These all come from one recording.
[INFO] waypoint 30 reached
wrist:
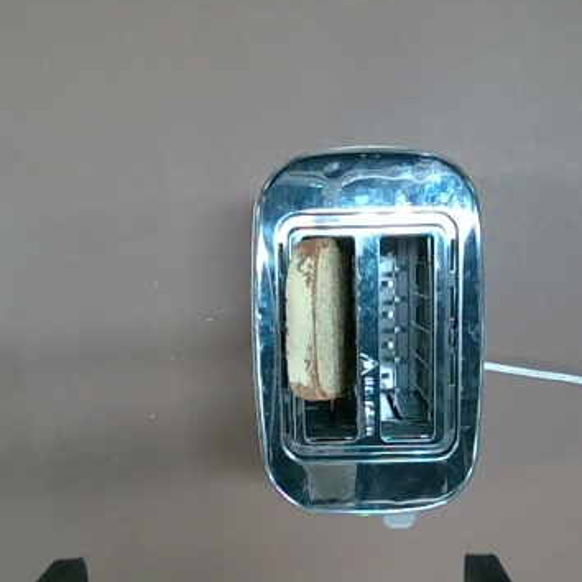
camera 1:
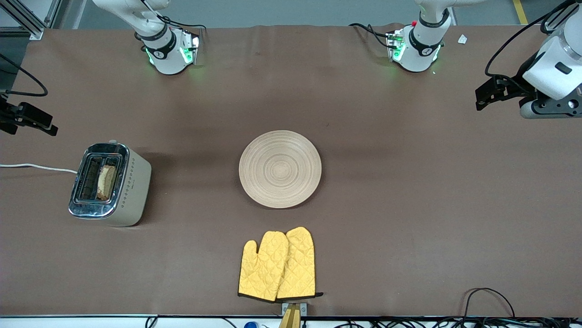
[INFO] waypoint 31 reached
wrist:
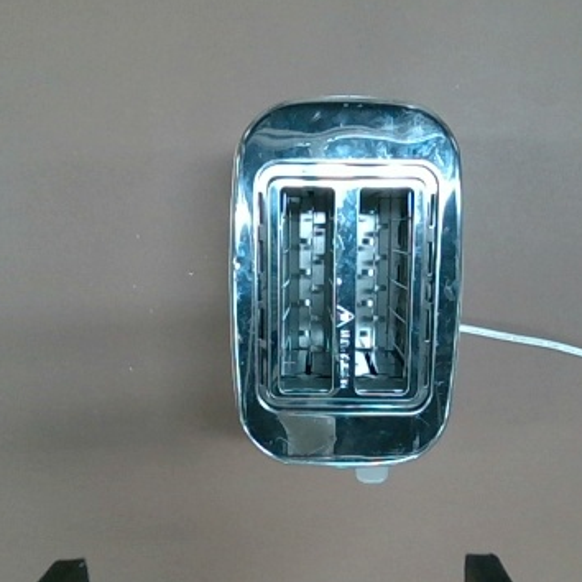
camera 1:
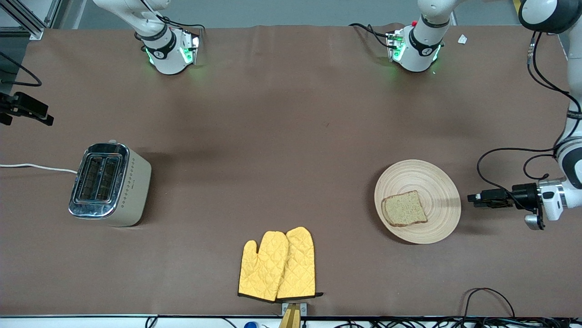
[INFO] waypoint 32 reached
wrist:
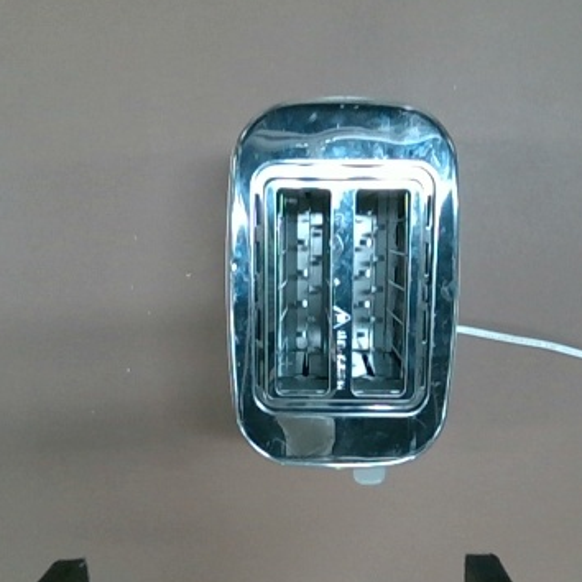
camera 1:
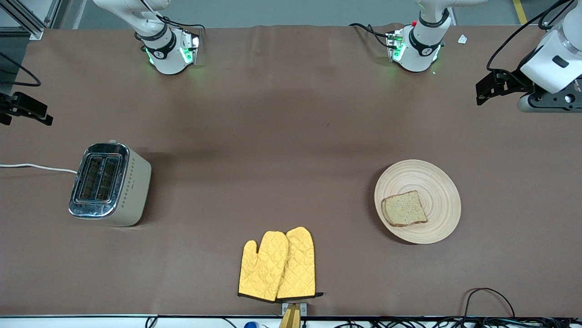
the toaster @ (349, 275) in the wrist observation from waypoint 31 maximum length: 24.9 cm
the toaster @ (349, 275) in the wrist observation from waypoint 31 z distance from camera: 42.5 cm
